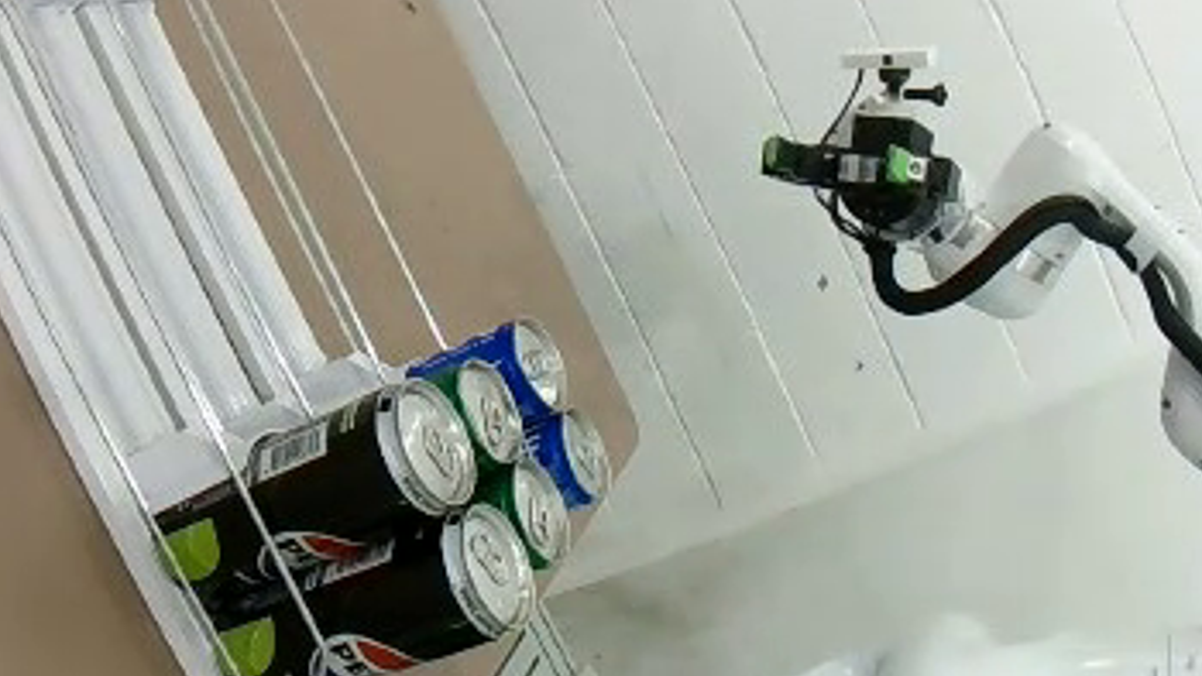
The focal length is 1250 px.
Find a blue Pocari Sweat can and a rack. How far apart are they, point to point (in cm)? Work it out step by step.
Blue Pocari Sweat can: pixel (564, 444), depth ~ 62.3 cm
Rack: pixel (166, 341), depth ~ 59.0 cm
Gap in the image plane ~ 20.1 cm
Depth gap = 62.3 - 59.0 = 3.3 cm
Straight-line distance = sqrt(gap in the image plane**2 + depth gap**2) = sqrt(20.1**2 + 3.3**2) = 20.4 cm
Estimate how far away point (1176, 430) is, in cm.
92.0
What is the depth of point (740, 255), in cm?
205.9
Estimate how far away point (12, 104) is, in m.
0.544
